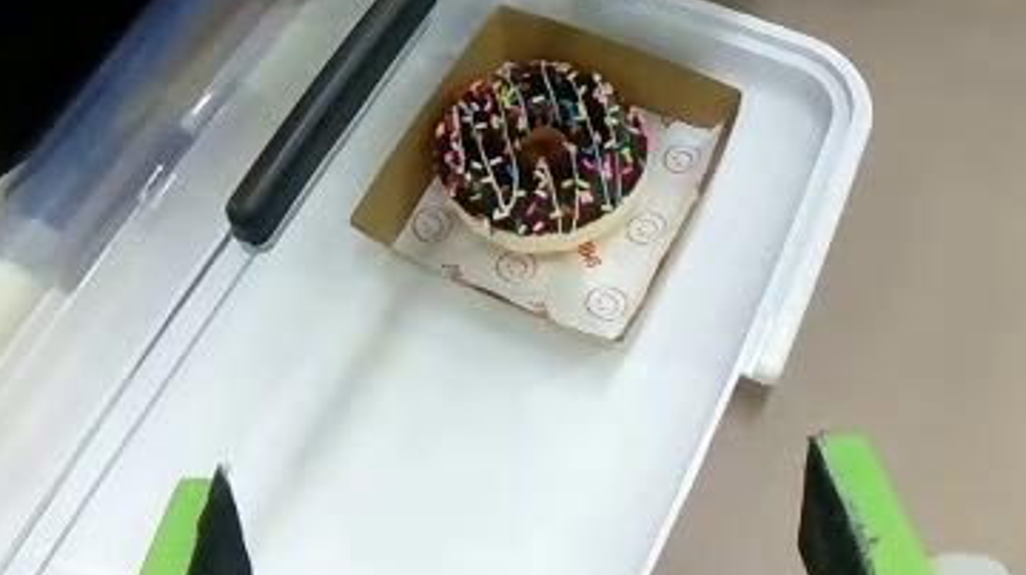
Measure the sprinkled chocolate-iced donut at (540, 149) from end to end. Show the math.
Real span ≈ 8.6 cm
Endpoints: (462, 210), (618, 101)
Span in pixels = sqrt((618 - 462)^2 + (210 - 101)^2) = 190 px
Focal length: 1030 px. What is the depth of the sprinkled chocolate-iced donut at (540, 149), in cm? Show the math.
Distance from the camera = focal length * real span / span in pixels = 1030 * 8.6 / 190 = 46.6 cm
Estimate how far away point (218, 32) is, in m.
0.331
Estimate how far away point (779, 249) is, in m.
0.448
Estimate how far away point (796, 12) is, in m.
0.538
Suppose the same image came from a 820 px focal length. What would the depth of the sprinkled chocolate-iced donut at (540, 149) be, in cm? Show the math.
Distance from the camera = focal length * real span / span in pixels = 820 * 8.6 / 190 = 37.1 cm
